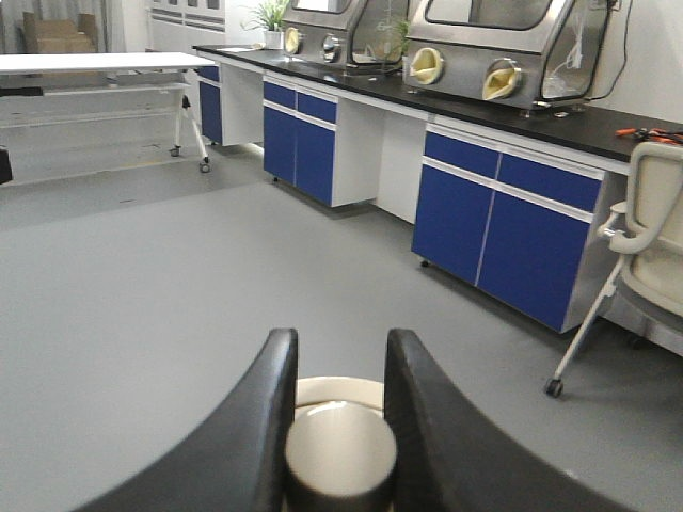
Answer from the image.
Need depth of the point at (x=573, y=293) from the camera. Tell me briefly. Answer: Its depth is about 184 cm.
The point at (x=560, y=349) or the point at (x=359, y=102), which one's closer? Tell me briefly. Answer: the point at (x=560, y=349)
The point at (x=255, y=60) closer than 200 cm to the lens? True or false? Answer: False
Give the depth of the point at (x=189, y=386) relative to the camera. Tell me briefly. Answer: It's about 164 cm away.
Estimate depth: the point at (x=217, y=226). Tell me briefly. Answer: It's about 279 cm away.
